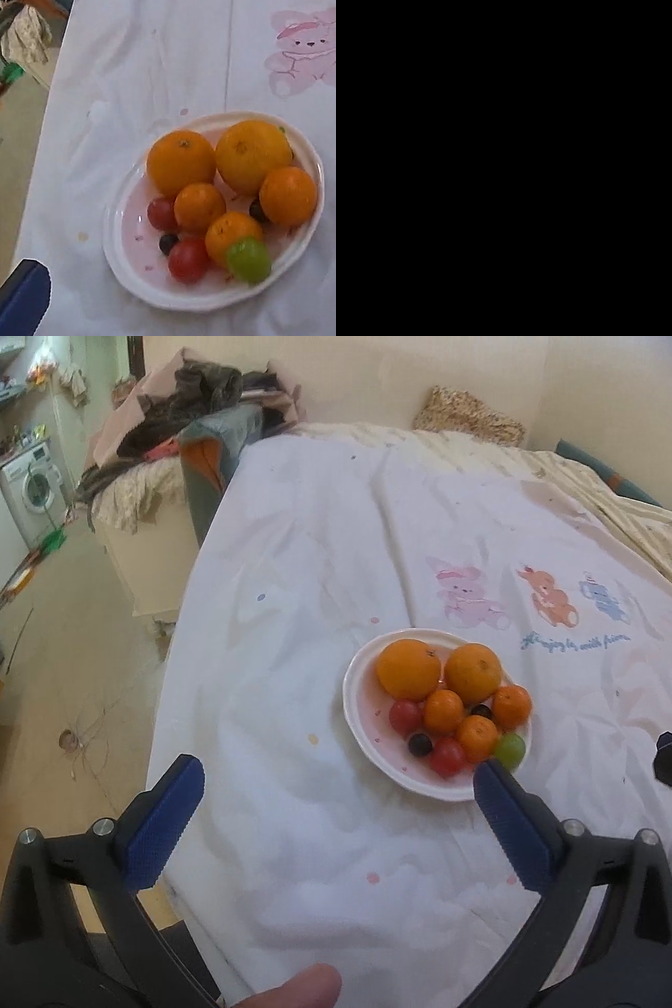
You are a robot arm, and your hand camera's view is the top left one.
- depth from camera for the green grape @ [249, 259]
- 0.240 m
- To pick up the green grape @ [249, 259], how wide is it across?
- 0.030 m
- need distance the white plate @ [306, 240] to the green grape @ [249, 259]
- 0.042 m
